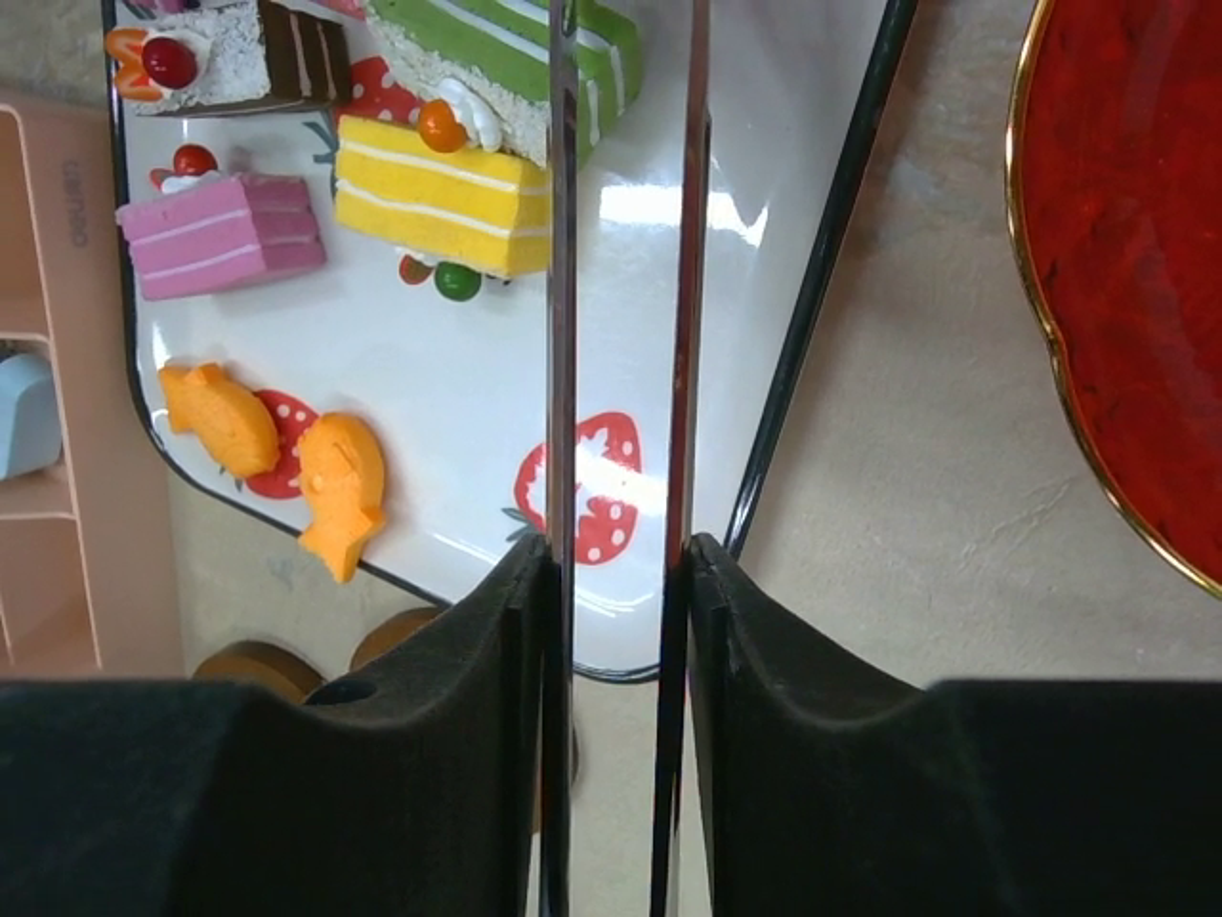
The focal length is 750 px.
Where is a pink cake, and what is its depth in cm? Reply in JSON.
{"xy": [239, 230], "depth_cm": 24.7}
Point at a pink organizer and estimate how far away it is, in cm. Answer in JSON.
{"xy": [86, 554], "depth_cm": 32.7}
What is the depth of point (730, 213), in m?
0.209
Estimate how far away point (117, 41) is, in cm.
22.0
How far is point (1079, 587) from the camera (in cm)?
20.8
